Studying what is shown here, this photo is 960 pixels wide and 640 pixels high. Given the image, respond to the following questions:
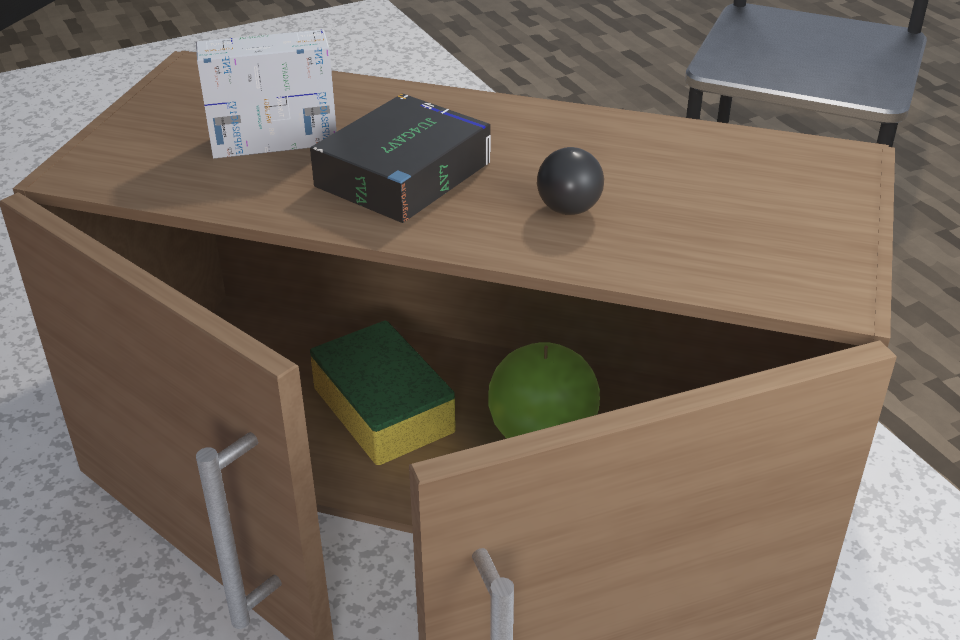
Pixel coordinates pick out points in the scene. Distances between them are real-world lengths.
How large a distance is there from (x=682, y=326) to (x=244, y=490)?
1.238 feet

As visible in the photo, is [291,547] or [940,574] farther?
[940,574]

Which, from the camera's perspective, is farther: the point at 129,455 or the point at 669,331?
the point at 669,331

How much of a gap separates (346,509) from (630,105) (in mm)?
2554

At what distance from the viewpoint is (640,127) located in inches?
30.42

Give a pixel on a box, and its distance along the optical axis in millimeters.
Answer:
[401,156], 685 millimeters

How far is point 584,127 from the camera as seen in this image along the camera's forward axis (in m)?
0.773

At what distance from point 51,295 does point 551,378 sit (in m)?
0.335

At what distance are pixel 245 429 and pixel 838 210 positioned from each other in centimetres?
37.1

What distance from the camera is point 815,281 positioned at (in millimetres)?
633

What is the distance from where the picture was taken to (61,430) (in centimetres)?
88.2

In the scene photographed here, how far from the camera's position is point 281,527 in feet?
2.140

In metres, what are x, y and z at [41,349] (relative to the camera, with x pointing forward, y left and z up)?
(0.960, 0.366, -0.025)

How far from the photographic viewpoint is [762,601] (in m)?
0.676

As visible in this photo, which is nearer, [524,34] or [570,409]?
[570,409]

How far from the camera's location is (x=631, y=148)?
75.0cm

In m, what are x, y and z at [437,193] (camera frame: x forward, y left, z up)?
(0.698, 0.026, 0.077)

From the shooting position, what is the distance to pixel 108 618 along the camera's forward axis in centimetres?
74.3
